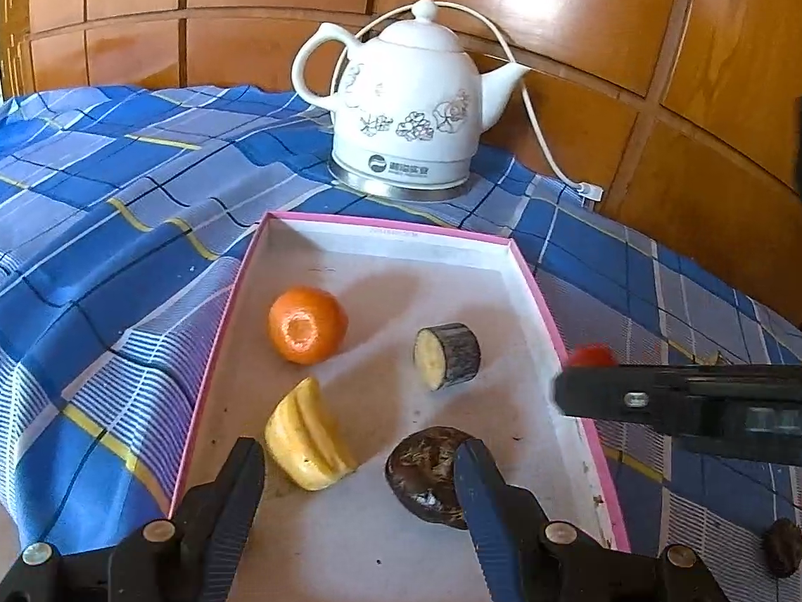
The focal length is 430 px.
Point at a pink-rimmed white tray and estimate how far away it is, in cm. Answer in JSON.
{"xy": [367, 593], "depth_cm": 15.4}
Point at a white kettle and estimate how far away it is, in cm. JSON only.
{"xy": [405, 119], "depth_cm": 35.0}
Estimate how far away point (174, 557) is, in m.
0.071
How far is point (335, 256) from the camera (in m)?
0.315
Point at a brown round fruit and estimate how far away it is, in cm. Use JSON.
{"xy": [425, 464], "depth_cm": 17.3}
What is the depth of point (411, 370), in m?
0.244
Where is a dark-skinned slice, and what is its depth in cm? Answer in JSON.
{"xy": [447, 355], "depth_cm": 21.6}
